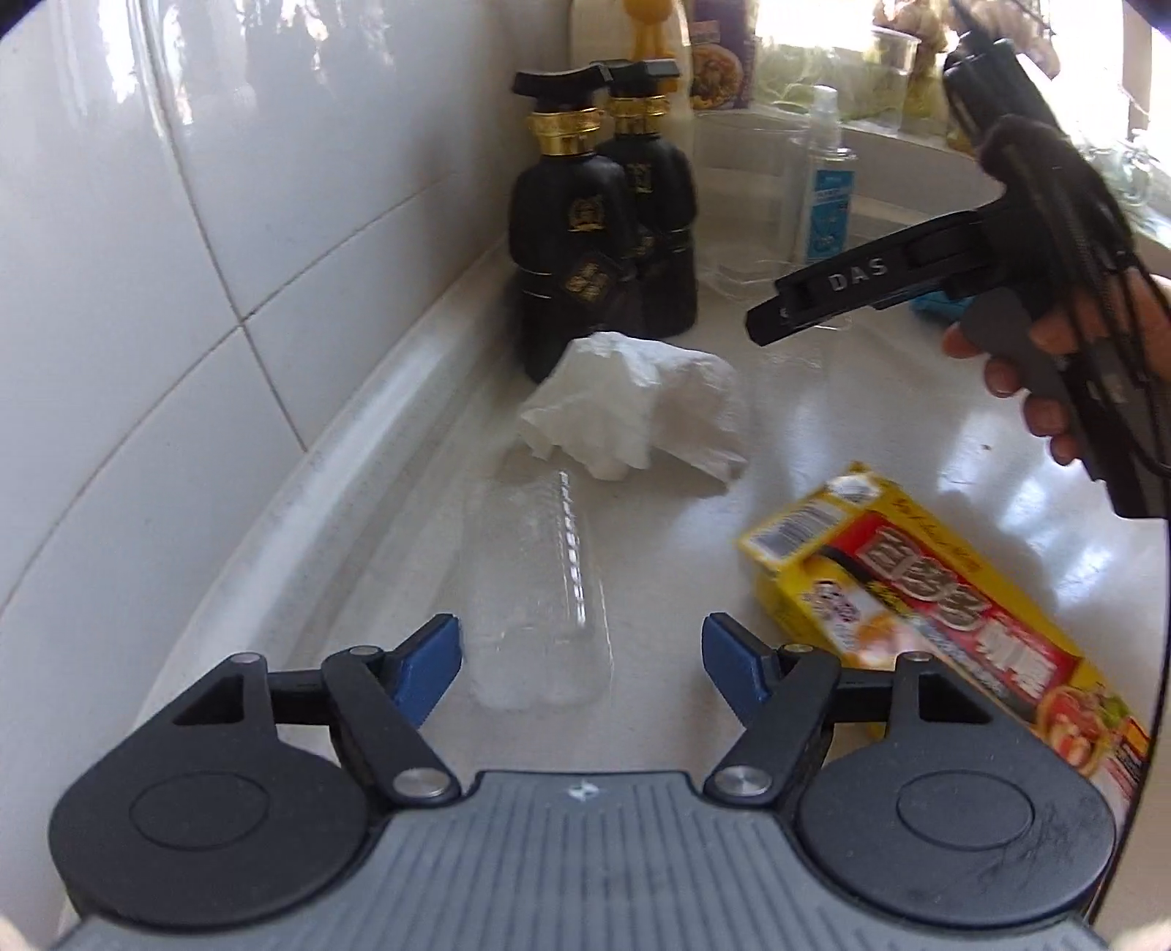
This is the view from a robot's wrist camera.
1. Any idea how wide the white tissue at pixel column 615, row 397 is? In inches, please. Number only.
1.9
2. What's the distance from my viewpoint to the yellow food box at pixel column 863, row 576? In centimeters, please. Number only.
15.0
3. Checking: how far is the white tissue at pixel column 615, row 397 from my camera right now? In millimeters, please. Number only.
184
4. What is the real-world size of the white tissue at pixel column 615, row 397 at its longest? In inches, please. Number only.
3.6
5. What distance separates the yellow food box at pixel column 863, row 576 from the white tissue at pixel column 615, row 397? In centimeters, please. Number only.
10.2
